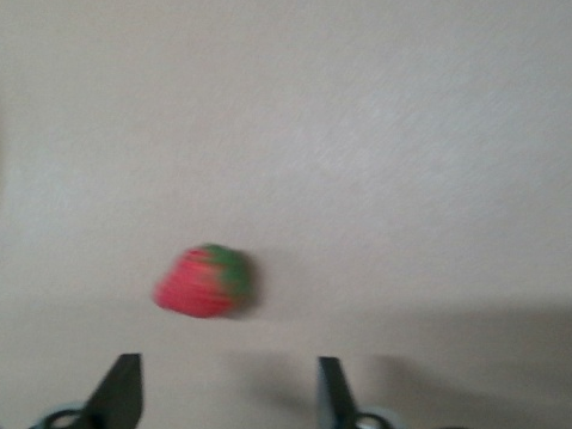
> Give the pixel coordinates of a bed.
I don't see any bed in this image.
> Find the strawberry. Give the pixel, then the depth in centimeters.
column 200, row 282, 19 cm
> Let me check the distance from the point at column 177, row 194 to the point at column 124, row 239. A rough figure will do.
4 cm
